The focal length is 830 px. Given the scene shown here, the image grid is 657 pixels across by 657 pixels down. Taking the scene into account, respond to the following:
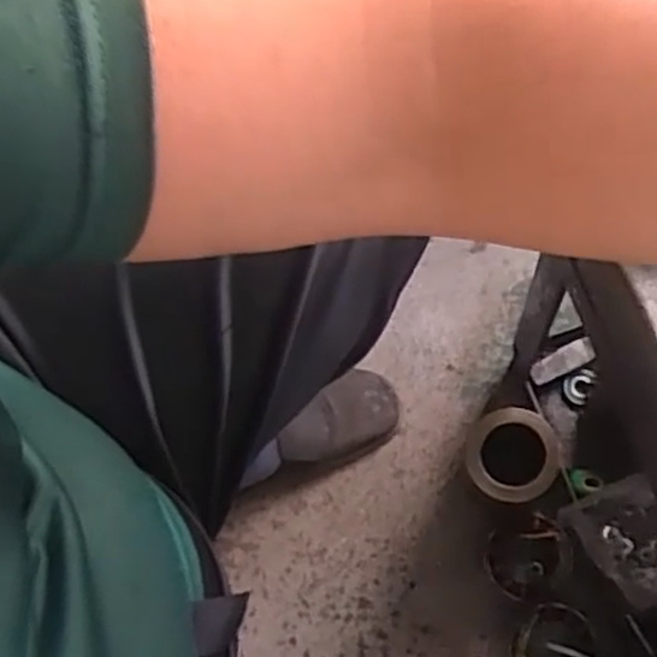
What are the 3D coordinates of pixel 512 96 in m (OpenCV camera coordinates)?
(0.050, -0.063, 0.222)

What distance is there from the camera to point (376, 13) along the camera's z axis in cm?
22.4

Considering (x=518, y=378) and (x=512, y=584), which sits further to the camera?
(x=518, y=378)

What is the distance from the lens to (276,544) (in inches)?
34.71

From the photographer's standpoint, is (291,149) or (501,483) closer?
(291,149)

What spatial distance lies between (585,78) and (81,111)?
131 millimetres

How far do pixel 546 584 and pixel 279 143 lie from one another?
27.02 inches

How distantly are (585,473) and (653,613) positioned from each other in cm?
15.3

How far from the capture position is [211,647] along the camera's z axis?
0.471 metres

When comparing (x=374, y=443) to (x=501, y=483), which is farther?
(x=374, y=443)

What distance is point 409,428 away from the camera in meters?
0.902

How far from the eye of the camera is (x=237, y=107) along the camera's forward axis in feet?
0.742

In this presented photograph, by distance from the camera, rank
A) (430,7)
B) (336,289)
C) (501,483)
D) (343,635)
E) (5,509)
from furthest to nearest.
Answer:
(343,635) → (501,483) → (336,289) → (5,509) → (430,7)

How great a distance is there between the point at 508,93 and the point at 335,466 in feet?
2.337

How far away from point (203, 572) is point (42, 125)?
330 millimetres

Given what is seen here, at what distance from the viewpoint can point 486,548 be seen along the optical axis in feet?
2.704

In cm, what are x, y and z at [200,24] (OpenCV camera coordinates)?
(-3.2, -7.9, 22.5)

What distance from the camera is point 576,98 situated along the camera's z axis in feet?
0.712

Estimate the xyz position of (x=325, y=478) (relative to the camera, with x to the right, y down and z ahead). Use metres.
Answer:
(-0.002, 0.163, 0.896)

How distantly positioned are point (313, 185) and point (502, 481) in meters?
0.560

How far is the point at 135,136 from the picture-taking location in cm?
23.0

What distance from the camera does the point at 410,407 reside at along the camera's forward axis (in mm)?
909

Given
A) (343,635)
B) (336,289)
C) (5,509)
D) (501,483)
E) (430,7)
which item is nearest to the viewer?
(430,7)
